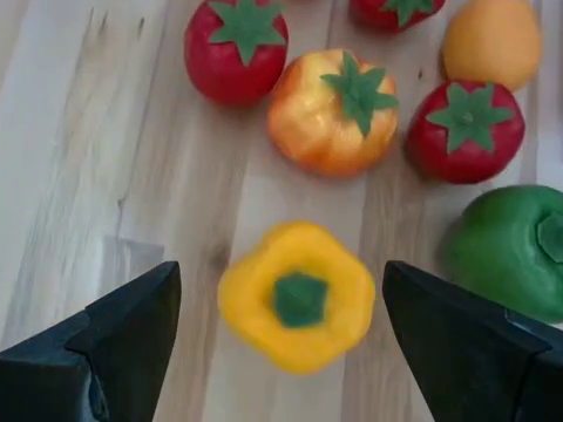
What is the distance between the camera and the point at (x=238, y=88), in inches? Maybe 9.0 inches.
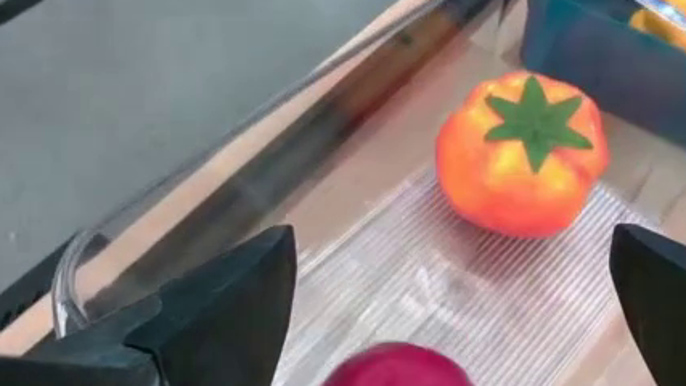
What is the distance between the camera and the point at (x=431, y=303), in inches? Maybe 9.8 inches.
